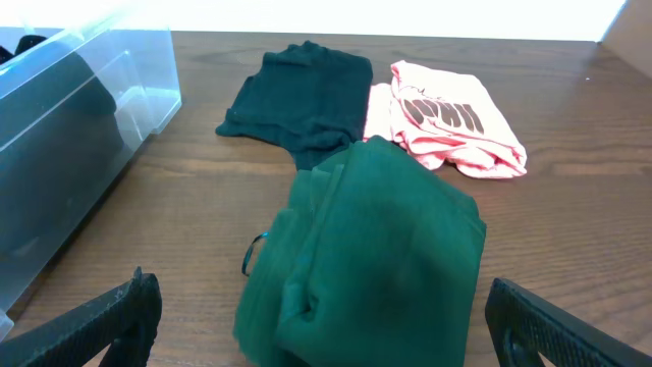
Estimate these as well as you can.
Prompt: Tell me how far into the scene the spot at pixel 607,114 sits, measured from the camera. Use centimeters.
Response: 41.8cm

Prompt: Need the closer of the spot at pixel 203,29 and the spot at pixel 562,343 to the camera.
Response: the spot at pixel 562,343

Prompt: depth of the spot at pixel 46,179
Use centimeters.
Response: 22.0cm

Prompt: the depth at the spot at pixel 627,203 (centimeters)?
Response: 31.1cm

